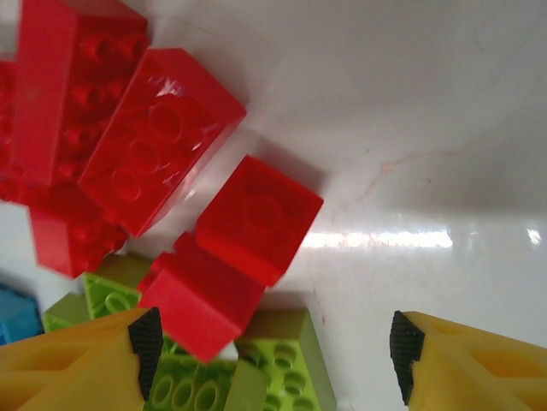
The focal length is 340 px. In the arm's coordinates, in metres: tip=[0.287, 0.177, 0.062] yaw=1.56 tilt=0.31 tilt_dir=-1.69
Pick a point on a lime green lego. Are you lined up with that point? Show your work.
Lime green lego: pixel (279, 342)
Spot straight below the gripper: (312, 241)
Offset right in the picture: about -0.008 m
Offset up in the picture: about -0.039 m
Picture right, in the arm's axes = (cos(yaw), sin(yaw)) = (cos(1.56), sin(1.56)) = (0.011, 1.000)
Picture up, in the arm's axes = (-sin(yaw), cos(yaw)) = (-1.000, 0.011)
Move = offset right * picture right + offset up * picture up = -0.008 * (0.011, 1.000) + (-0.039) * (-1.000, 0.011) = (0.039, -0.008) m
Goal = tip + move = (0.287, 0.177) + (0.039, -0.008) = (0.326, 0.169) m
Distance to move = sqrt(0.039^2 + (-0.008)^2) = 0.040 m
Lined up (within 0.02 m)? 0.040 >= 0.02, so no
